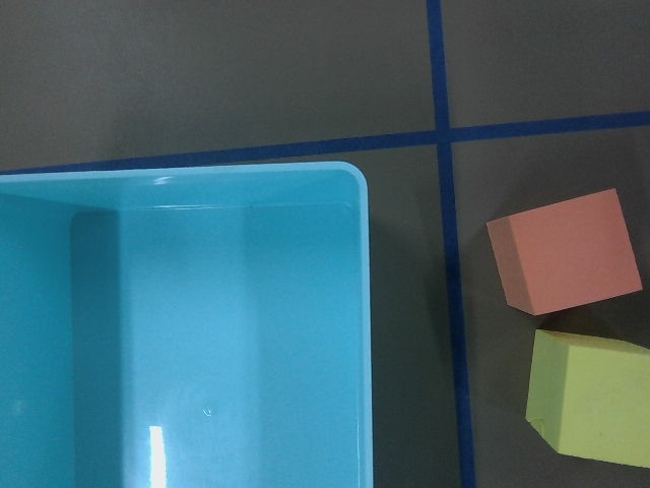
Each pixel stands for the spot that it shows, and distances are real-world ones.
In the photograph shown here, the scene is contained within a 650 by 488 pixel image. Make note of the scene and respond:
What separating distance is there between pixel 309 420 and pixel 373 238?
142mm

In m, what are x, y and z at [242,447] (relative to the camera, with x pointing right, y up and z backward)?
(-0.062, -0.151, -0.353)

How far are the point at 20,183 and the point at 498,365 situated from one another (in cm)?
33.0

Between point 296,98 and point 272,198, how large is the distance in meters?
0.082

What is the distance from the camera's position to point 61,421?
355 mm

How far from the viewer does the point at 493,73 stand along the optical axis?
33.8 centimetres

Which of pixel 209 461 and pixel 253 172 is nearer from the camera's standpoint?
pixel 253 172

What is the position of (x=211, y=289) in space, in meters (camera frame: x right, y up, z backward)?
(-0.086, -0.033, -0.356)

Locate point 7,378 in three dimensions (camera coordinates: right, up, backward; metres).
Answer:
(-0.210, -0.088, -0.310)

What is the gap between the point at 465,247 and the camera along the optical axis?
1.115 ft

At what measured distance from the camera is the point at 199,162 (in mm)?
361

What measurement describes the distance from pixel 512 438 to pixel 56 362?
0.339 meters

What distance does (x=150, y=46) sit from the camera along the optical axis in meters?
0.364

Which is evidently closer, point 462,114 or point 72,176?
point 72,176

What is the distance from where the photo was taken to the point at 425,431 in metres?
0.342

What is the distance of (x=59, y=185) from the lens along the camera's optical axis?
0.906 ft

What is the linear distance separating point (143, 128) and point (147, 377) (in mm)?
192

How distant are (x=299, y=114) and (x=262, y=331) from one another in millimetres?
165

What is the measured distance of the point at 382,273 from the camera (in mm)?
346

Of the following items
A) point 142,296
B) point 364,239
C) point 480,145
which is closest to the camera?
point 364,239

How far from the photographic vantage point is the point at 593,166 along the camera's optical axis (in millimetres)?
331

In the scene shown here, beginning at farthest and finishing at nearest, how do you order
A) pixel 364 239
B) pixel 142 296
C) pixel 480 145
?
pixel 142 296 → pixel 480 145 → pixel 364 239

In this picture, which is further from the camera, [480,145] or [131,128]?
[131,128]
